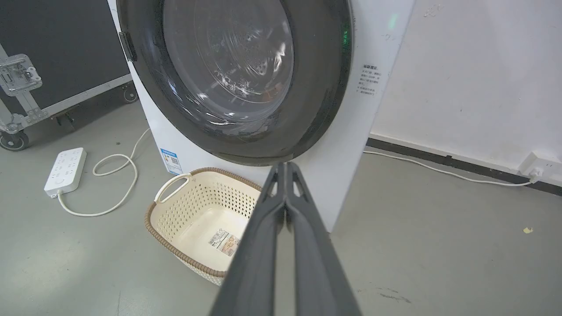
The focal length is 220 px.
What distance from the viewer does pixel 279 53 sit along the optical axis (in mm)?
406

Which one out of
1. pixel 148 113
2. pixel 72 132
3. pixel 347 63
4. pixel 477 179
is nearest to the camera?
pixel 347 63

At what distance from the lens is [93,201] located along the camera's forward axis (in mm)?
710

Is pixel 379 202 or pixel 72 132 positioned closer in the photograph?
pixel 379 202

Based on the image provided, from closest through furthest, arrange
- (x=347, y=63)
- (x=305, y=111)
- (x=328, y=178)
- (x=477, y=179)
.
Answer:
(x=347, y=63) → (x=305, y=111) → (x=328, y=178) → (x=477, y=179)

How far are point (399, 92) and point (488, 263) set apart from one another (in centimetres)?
62.3

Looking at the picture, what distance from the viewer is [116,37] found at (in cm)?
102.7

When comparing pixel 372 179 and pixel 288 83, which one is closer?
pixel 288 83

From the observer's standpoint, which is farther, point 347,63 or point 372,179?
point 372,179

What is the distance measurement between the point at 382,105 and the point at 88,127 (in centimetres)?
140.4

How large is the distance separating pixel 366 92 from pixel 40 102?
1.216 metres

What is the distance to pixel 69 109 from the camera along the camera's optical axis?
100.1 cm

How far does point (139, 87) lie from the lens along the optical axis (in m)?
0.574

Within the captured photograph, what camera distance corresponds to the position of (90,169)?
829mm

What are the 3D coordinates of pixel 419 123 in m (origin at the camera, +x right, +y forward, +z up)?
(0.567, 0.865, 0.132)

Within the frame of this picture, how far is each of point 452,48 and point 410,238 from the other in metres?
0.638

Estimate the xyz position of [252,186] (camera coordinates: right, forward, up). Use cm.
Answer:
(-7.6, 60.0, -8.4)

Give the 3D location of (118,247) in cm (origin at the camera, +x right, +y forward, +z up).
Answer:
(-45.7, 59.3, -25.7)

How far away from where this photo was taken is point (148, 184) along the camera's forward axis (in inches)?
30.52

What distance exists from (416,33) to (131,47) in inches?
33.22

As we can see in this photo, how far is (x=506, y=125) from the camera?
0.750 m

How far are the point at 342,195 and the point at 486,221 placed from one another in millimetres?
600

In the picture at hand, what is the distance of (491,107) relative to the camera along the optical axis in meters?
0.738
